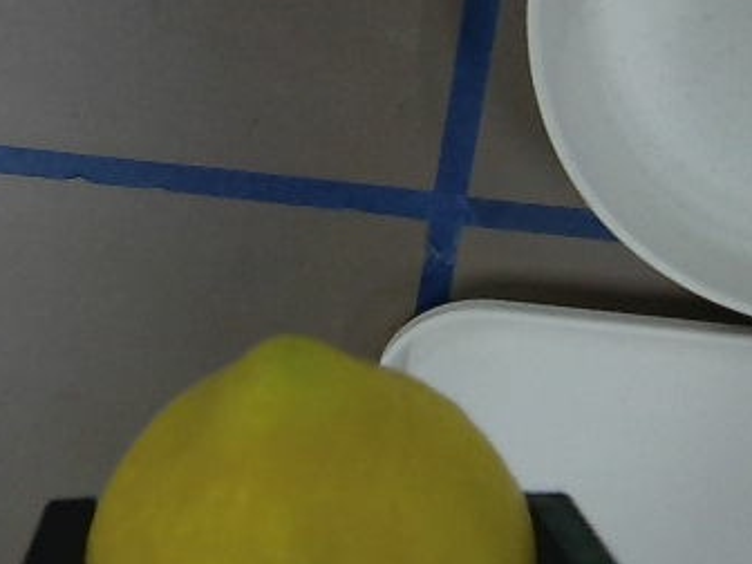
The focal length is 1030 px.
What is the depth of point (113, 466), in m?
0.38
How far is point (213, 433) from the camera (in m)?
0.12
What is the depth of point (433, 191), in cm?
31.6
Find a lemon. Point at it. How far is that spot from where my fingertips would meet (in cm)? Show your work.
Where the fingertips would meet: pixel (307, 554), depth ≈ 16.0 cm
Lemon: pixel (309, 536), depth ≈ 11.3 cm
Ahead = object depth - fingertip depth = 11.3 - 16.0 = -4.7 cm
Right of the fingertips ≈ -0.3 cm
Down from the fingertips ≈ -2.0 cm
Distance = √(ahead² + right² + down²) = √((-4.7)² + (-0.3)² + (-2.0)²) = 5.1 cm
